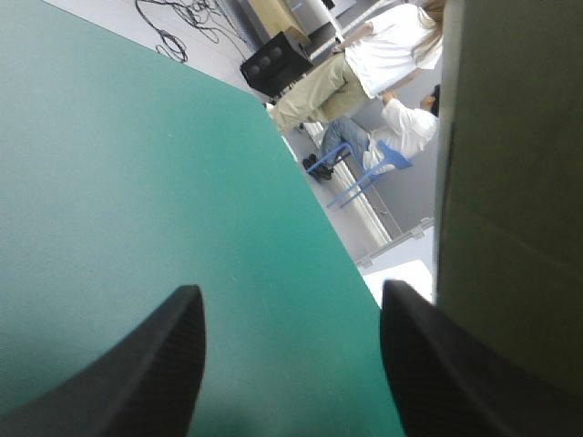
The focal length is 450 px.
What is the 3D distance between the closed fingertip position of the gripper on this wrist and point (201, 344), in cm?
2.5

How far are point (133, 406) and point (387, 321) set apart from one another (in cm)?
6.3

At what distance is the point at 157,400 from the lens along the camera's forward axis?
0.082 m

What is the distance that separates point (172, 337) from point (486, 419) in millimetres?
59

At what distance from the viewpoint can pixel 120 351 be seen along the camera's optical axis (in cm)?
8.4

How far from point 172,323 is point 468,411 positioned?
0.188 ft

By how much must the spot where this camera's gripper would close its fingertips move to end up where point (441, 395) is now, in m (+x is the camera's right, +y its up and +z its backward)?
(0.025, -0.003, 0.042)

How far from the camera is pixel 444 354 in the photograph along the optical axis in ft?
0.263

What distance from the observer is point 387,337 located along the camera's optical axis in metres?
0.111

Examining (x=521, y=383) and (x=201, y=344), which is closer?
(x=521, y=383)

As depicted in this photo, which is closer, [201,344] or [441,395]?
[441,395]

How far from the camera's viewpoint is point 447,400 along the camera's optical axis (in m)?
0.075

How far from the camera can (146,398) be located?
0.252 ft

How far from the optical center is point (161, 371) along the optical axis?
0.280 ft

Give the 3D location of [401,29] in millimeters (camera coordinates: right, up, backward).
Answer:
(622, 915, -2488)

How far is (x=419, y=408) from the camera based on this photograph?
0.091 metres

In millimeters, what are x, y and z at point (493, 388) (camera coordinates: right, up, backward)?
(31, -29, -69)

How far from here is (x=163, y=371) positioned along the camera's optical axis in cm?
8.6

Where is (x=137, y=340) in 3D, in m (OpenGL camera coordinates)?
(-0.029, -0.028, -0.088)

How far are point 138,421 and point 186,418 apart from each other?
32mm

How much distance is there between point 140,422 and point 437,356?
51 millimetres
